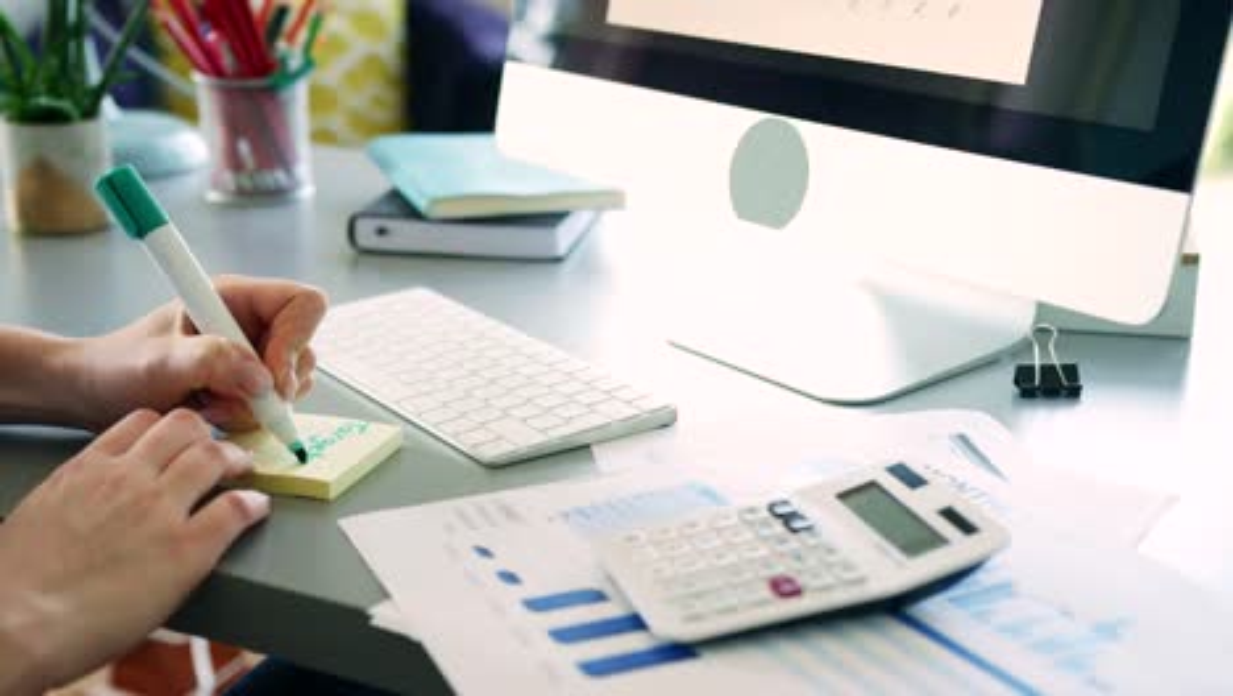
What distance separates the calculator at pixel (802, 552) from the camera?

0.818 meters or so.

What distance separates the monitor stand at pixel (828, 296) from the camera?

1.123 meters or so.

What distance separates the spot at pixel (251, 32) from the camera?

1.313 meters or so.

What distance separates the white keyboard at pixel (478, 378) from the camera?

1.009 meters or so.

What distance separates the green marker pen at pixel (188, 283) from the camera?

0.936 meters or so.

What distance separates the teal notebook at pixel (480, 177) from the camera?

1.273 meters or so.

